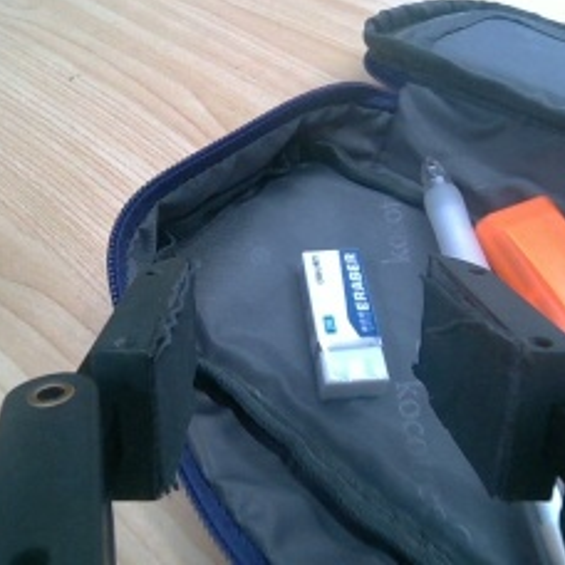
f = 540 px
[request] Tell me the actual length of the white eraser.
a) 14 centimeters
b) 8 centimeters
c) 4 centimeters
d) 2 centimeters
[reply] c
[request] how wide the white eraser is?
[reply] 2 centimeters
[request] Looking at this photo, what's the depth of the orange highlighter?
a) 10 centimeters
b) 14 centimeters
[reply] b
